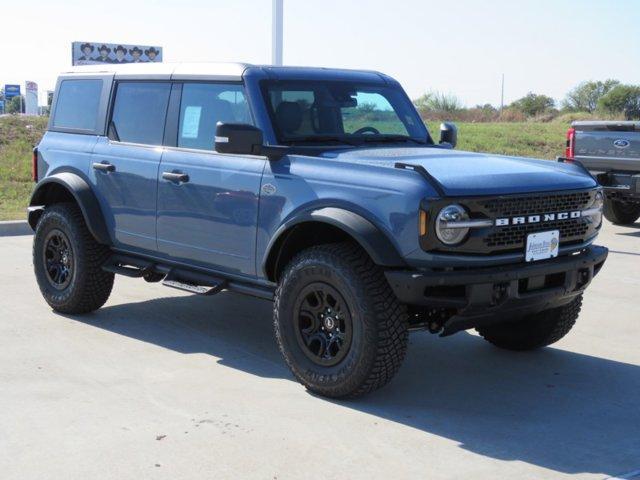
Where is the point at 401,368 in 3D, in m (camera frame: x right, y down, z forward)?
(0.52, 0.82, 6.07)

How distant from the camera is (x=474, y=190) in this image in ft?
16.3

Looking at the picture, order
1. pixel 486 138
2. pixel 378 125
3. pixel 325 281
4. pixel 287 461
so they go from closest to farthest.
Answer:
1. pixel 287 461
2. pixel 325 281
3. pixel 378 125
4. pixel 486 138

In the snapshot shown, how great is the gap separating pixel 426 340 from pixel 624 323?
1.70 m

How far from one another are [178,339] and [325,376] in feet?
5.76

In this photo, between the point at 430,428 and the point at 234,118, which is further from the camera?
the point at 234,118

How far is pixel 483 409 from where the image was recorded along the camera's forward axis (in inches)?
207

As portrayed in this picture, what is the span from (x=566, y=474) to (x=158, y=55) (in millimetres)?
39303

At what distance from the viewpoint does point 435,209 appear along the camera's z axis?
16.0 feet

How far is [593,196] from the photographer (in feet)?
18.8

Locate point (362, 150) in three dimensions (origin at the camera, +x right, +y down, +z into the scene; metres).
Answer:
(0.26, -0.55, 5.88)

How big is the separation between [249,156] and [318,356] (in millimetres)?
1334

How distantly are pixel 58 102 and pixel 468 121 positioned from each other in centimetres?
3927

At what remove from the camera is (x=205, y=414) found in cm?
502

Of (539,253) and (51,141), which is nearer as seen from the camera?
(539,253)

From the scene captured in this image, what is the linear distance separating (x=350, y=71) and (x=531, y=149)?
67.1ft

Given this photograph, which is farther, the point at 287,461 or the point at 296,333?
the point at 296,333

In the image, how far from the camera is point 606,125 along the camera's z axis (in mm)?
12727

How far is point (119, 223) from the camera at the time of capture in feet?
22.3

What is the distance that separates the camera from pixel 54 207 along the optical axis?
732 cm

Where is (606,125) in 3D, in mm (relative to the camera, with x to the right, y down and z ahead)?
(3820, -1527, 12727)

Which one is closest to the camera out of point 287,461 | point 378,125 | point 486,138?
point 287,461

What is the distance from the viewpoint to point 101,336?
22.1 ft
